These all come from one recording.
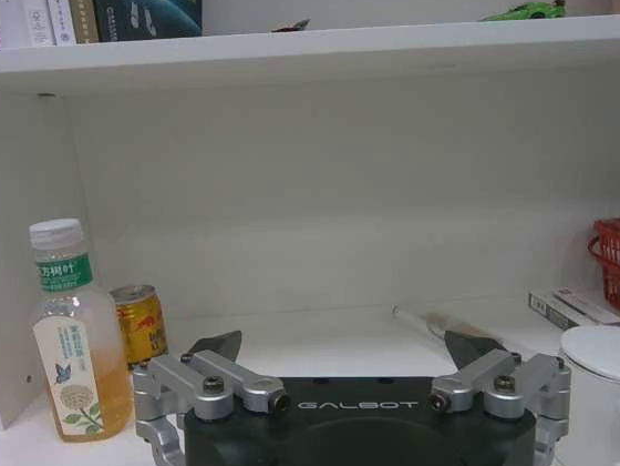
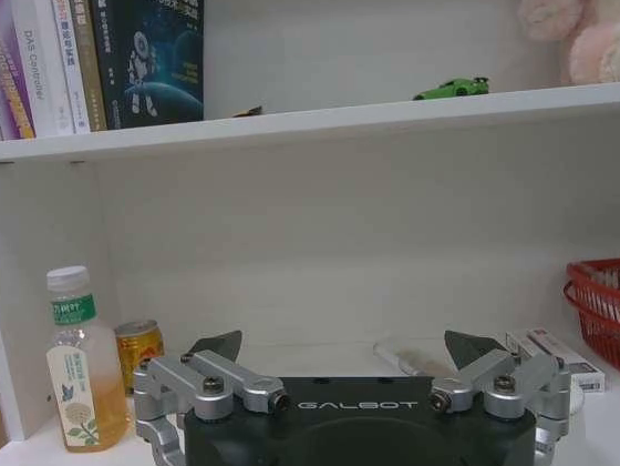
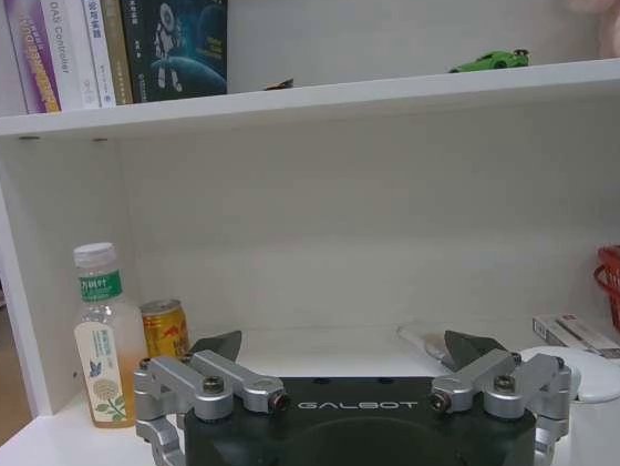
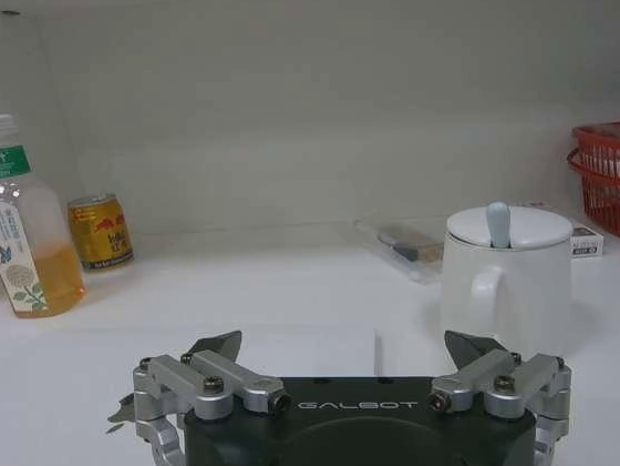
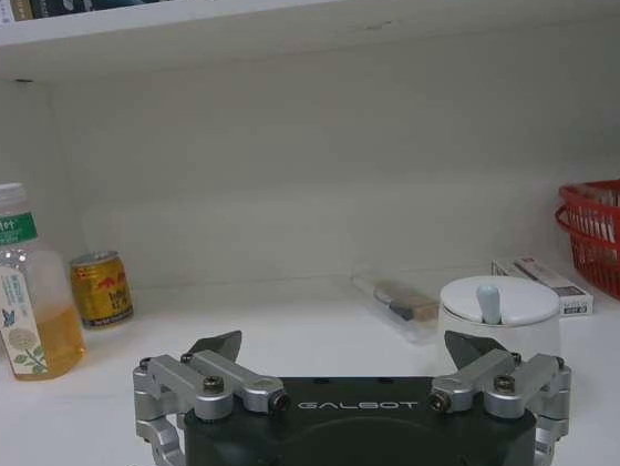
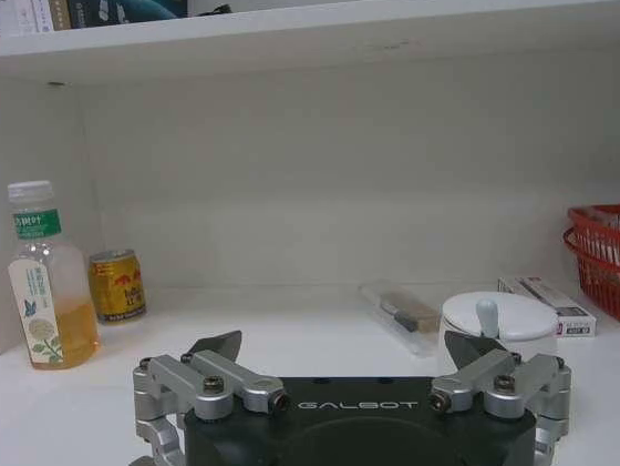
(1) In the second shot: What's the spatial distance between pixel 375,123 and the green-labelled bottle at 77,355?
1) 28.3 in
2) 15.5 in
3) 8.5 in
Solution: 2
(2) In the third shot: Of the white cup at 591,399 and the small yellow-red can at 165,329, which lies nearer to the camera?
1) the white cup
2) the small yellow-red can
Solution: 1
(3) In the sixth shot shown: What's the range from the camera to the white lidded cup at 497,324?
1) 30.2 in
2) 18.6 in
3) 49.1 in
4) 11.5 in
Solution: 4
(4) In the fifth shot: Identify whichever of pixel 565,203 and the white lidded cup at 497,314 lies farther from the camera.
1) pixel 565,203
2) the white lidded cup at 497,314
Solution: 1
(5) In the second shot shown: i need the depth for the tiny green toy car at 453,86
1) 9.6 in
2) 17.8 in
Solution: 2
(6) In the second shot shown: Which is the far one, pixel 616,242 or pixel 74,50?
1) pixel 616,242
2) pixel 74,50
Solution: 1
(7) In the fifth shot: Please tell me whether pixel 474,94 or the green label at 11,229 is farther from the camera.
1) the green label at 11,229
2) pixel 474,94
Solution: 2
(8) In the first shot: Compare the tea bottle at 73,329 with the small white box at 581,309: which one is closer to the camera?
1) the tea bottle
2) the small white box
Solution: 1
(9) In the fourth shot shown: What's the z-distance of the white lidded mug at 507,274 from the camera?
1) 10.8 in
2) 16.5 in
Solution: 1
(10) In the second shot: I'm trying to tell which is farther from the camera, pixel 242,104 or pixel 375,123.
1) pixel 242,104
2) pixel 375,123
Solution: 1
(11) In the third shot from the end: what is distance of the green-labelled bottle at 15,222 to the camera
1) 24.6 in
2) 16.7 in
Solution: 2
